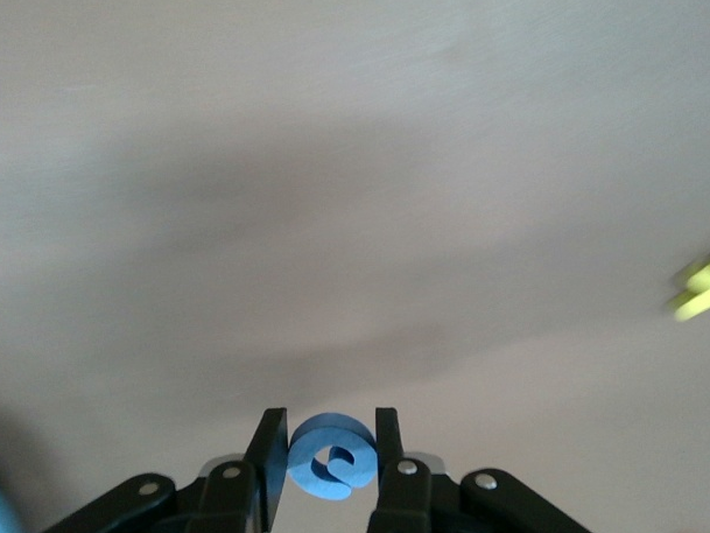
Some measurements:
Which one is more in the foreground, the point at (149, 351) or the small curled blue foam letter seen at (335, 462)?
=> small curled blue foam letter seen at (335, 462)
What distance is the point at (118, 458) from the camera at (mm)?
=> 233
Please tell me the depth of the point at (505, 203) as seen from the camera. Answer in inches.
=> 7.8
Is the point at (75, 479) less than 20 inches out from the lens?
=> Yes.
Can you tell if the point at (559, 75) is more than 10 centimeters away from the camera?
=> Yes.
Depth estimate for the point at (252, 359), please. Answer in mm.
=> 217
